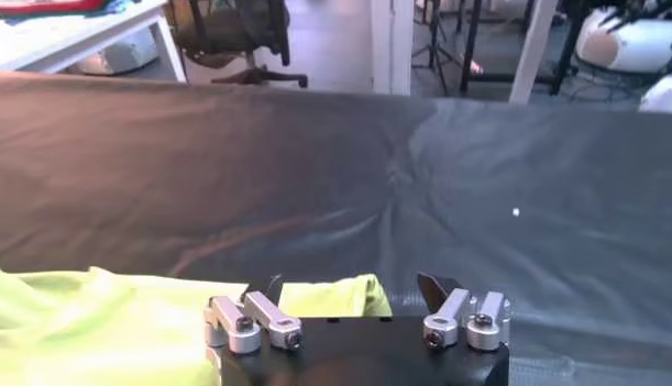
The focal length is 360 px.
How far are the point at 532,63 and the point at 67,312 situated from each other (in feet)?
4.557

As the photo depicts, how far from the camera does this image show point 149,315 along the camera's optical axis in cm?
25.2

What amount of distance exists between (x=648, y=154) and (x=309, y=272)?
357mm

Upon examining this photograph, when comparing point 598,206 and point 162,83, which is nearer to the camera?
point 598,206

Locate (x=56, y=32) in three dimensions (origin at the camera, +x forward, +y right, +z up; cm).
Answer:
(83.8, -65.3, 37.5)

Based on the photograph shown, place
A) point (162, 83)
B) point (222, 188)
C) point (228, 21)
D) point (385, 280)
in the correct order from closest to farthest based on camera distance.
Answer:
point (385, 280), point (222, 188), point (162, 83), point (228, 21)

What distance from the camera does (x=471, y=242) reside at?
11.57 inches

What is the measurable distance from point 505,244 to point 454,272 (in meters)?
0.052

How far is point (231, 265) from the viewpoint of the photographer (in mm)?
292

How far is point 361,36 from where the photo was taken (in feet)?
9.967

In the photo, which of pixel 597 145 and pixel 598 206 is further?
pixel 597 145

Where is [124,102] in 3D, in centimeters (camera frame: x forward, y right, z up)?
(52.4, -30.8, 13.1)

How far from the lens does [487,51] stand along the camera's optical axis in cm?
257.7

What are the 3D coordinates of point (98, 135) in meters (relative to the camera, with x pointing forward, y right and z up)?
(0.460, -0.305, 0.073)

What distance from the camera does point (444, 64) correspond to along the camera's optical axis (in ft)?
7.749

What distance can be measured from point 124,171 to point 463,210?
1.174ft

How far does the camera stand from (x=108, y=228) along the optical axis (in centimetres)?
33.2

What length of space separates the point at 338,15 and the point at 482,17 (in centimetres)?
131.3

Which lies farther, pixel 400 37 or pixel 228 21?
pixel 228 21

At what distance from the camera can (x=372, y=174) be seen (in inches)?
14.40

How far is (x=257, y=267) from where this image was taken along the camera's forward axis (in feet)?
0.946

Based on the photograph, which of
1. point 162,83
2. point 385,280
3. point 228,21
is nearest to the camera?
point 385,280

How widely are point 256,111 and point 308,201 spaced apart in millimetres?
194
